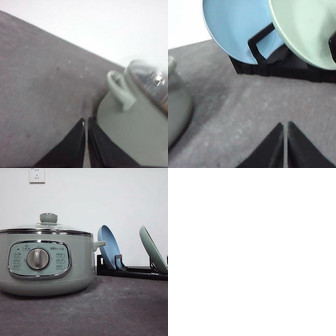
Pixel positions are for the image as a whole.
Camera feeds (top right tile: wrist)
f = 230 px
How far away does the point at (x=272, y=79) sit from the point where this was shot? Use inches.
Close to 17.6 in.

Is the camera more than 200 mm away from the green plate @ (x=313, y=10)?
yes

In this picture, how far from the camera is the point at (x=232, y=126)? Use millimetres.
Approximately 372 mm.

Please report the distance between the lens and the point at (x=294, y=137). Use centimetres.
Approximately 10.5 cm.

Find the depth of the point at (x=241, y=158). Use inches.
The camera is 12.0 in from the point at (x=241, y=158).

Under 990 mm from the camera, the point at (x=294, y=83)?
yes

